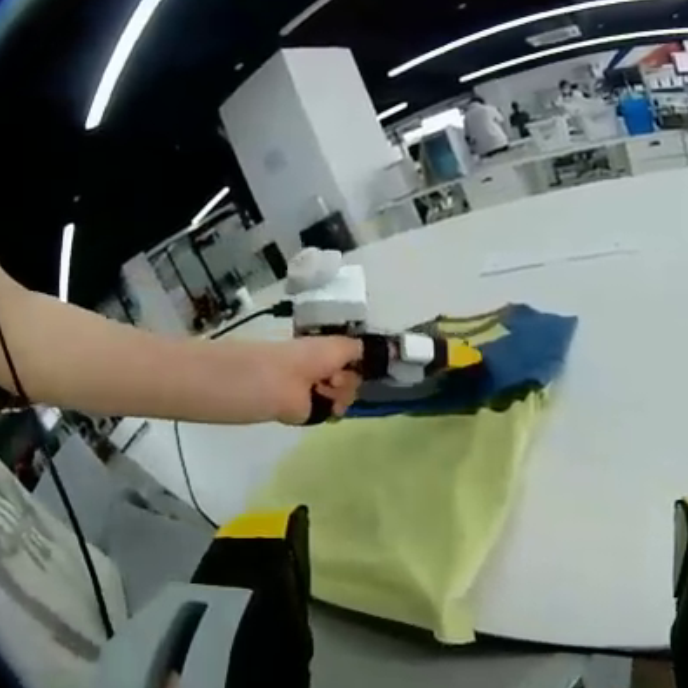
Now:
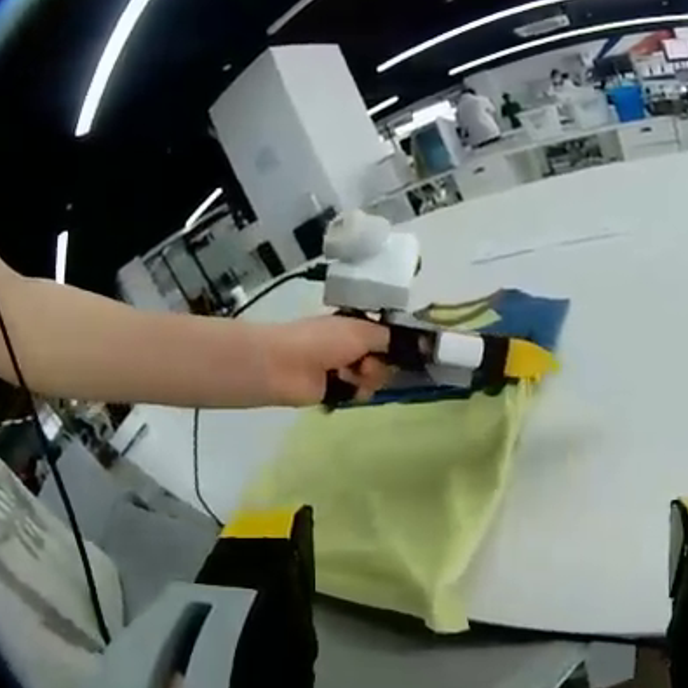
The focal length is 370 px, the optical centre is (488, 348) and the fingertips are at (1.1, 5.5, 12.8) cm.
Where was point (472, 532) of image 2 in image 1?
[479, 545]
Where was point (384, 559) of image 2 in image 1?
[390, 570]
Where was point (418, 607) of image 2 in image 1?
[426, 618]
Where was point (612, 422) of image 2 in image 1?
[617, 435]
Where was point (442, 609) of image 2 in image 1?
[449, 621]
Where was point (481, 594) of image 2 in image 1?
[488, 607]
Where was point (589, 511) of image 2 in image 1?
[594, 525]
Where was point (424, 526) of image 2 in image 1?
[429, 538]
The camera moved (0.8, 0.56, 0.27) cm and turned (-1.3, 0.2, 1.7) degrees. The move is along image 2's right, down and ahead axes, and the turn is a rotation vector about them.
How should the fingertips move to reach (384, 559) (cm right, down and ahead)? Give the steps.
Match in image 1: (390, 570)
Lens distortion: too large to triangulate
Depth ≈ 22.9 cm
Right of the camera ≈ -7.6 cm
Down from the camera ≈ 15.4 cm
Offset = (right, down, depth) − fingertips = (-7.6, 15.4, 22.9) − (1.1, 5.5, 12.8) = (-8.7, 9.9, 10.1) cm
Would closing now pinch that exact spot? no
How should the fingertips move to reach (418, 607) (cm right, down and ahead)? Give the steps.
Match in image 1: (426, 618)
Lens distortion: too large to triangulate
Depth ≈ 19.2 cm
Right of the camera ≈ -4.5 cm
Down from the camera ≈ 16.6 cm
Offset = (right, down, depth) − fingertips = (-4.5, 16.6, 19.2) − (1.1, 5.5, 12.8) = (-5.6, 11.1, 6.4) cm
Would closing now pinch that exact spot? no
